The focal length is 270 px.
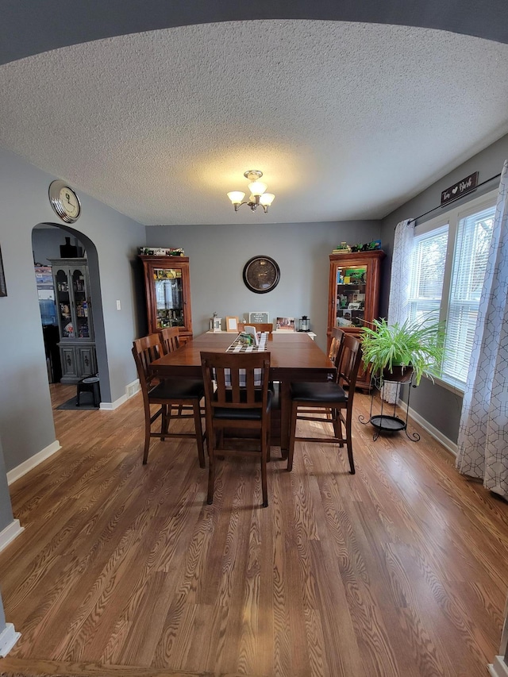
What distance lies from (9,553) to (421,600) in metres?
2.05

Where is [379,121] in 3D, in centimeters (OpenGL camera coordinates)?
(78, 135, -168)

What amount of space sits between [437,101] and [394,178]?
3.58 ft

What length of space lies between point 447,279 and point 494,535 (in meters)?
1.93

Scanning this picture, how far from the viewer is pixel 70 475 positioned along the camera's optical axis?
2092mm

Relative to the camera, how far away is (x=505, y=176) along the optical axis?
1726mm

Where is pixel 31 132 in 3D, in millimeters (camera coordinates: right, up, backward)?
(-1453, 1347, -1761)

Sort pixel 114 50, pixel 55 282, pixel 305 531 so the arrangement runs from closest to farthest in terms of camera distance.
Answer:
pixel 114 50, pixel 305 531, pixel 55 282

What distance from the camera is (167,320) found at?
13.9 feet

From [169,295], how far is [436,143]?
11.5ft

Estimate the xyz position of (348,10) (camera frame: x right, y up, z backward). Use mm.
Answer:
(283, 977, -804)

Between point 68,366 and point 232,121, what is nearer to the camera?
point 232,121

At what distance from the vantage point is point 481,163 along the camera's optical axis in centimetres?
204

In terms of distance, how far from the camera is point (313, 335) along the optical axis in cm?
385

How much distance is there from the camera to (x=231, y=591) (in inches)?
48.7

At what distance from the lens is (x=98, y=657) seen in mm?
1011

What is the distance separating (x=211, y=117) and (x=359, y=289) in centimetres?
286

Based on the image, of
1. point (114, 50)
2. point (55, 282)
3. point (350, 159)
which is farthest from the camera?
point (55, 282)

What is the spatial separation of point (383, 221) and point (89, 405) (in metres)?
4.74

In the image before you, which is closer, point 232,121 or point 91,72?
point 91,72

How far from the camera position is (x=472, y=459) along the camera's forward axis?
1.96 m

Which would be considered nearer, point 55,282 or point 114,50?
point 114,50

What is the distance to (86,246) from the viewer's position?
3037 mm
